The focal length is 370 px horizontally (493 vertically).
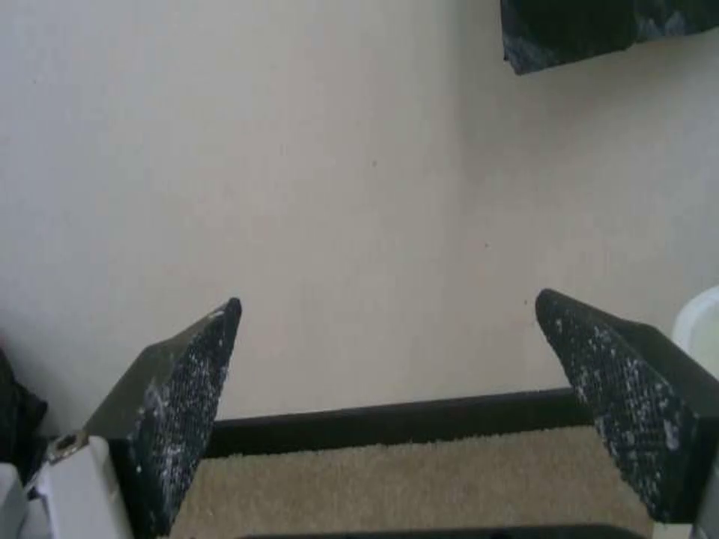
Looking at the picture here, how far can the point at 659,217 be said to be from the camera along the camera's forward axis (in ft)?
1.423

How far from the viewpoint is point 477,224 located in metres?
0.436

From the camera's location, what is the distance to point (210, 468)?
1.761 feet

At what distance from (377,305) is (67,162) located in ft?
1.255

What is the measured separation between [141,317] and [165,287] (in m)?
0.055

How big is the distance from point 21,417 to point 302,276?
0.414m

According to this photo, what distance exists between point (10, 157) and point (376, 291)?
0.434m

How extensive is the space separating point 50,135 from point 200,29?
0.197 m

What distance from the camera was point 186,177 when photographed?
0.415 metres

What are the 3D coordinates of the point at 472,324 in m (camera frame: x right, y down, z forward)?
(0.149, 0.051, 0.484)

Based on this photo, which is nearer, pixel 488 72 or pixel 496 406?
pixel 488 72

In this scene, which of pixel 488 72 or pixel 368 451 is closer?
pixel 488 72

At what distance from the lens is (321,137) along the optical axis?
1.308 feet

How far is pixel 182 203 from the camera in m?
0.427

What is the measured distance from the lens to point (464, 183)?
41.8 cm

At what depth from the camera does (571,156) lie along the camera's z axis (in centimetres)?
40.8

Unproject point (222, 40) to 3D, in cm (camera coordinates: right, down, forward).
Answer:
(-13.8, -17.5, 36.2)

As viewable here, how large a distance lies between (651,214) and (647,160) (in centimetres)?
5.5

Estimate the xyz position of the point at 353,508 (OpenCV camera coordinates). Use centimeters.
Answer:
(-0.9, 22.8, 46.8)

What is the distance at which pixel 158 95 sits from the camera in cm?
38.0
